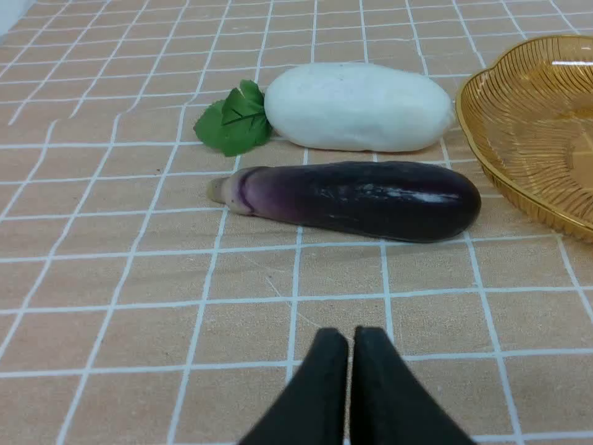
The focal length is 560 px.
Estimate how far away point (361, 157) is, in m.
0.382
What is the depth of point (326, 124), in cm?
36.4
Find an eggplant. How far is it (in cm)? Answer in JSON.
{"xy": [393, 199], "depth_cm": 29.7}
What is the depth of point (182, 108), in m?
0.447
